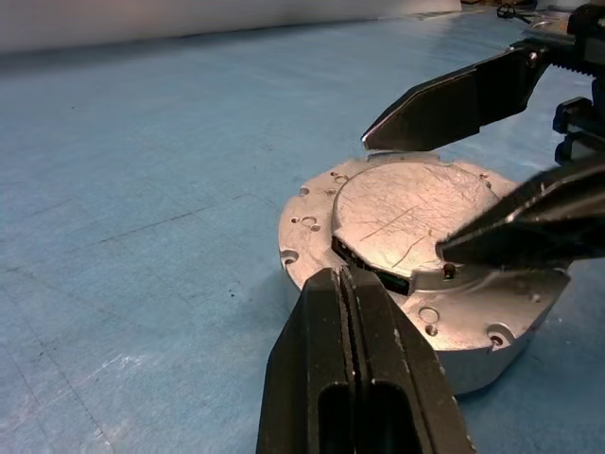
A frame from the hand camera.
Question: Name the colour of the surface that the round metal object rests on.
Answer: Blue

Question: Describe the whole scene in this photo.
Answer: A round, silver metal object with small holes around its rim and a scratched raised disc on top sits on a worn blue surface. Black gripper fingers reach in from the bottom and the right, close around the object. A pale, plain band runs along the top of the view, with some dark items in the upper right corner.

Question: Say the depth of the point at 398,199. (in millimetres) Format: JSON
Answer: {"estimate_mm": 126}

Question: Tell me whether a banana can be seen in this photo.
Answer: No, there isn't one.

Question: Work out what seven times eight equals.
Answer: Seven times eight equals fifty-six.

